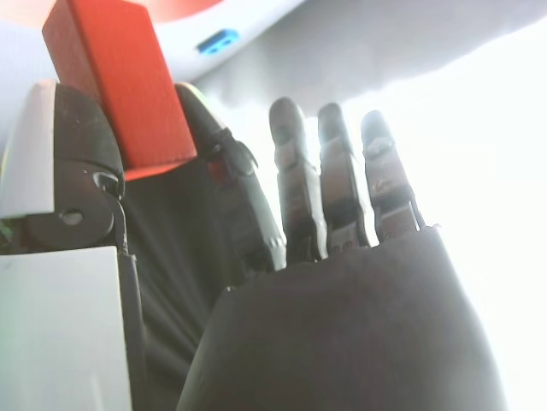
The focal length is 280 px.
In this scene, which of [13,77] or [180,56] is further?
[180,56]

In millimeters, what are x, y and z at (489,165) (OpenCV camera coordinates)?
(234, -63, 333)

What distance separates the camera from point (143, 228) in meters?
0.67

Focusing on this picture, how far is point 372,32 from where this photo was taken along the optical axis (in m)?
0.30

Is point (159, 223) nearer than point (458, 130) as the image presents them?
No

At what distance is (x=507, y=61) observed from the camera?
259mm

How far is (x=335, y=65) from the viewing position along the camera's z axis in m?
0.34

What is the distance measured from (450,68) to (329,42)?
0.14m

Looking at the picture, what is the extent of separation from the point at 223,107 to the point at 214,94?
0.02m

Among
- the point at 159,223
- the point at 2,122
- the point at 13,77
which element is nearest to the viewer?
the point at 13,77

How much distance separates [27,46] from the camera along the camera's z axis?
0.19m

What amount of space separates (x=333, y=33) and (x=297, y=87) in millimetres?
84

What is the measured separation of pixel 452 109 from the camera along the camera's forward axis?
0.31m

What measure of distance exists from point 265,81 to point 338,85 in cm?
10.9

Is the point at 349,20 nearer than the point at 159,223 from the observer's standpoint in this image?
Yes

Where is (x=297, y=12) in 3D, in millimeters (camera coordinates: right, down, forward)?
(6, -239, 324)

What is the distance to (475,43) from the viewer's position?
0.852 feet

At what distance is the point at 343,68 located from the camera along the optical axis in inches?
13.36

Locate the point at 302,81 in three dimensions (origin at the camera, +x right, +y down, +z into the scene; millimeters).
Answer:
(14, -183, 377)

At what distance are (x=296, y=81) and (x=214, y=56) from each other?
111mm

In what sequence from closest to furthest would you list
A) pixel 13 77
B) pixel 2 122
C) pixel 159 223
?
1. pixel 13 77
2. pixel 2 122
3. pixel 159 223

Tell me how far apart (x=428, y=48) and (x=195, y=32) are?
233 mm

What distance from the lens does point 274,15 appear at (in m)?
0.31
